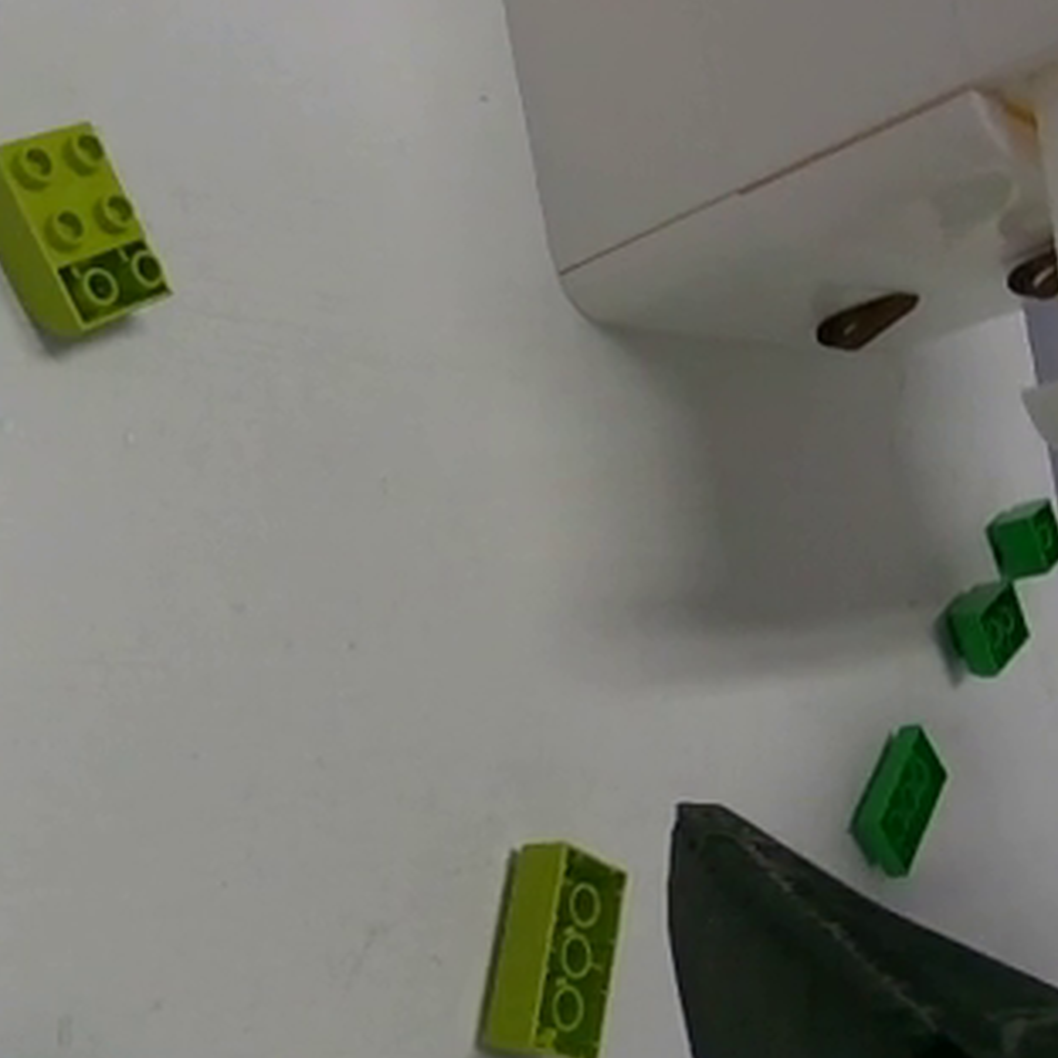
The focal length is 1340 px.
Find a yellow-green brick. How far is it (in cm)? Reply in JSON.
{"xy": [554, 974], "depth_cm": 40.9}
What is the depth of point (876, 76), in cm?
38.4
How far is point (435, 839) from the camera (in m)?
0.405
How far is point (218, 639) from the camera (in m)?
0.364
